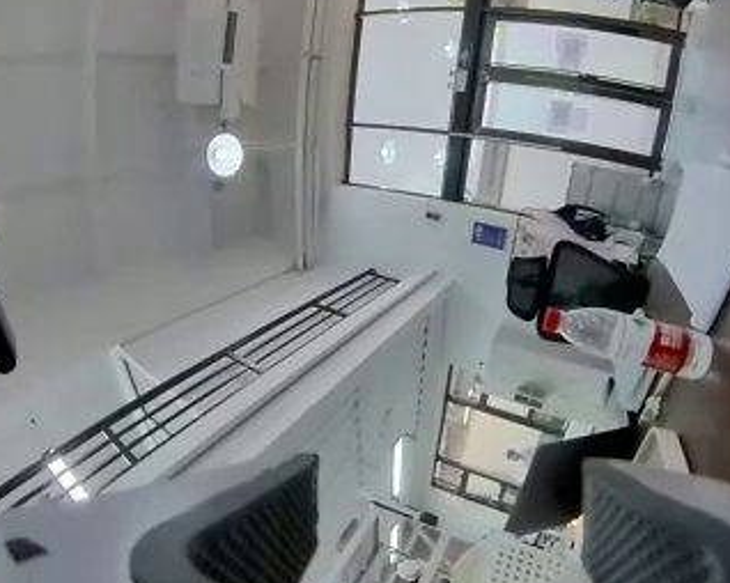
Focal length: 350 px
What's the camera's distance to point (407, 409)?
[A] 1.56 meters
[B] 8.47 meters
[C] 2.74 meters
[D] 4.82 meters
Answer:
D
What's the z-distance of point (299, 359) from the camera?
[A] 2.79 meters
[B] 1.69 meters
[C] 7.60 meters
[D] 4.60 meters
Answer:
A
Tell which is farther away: point (253, 421) or point (368, 446).
[A] point (253, 421)
[B] point (368, 446)
Answer:
B
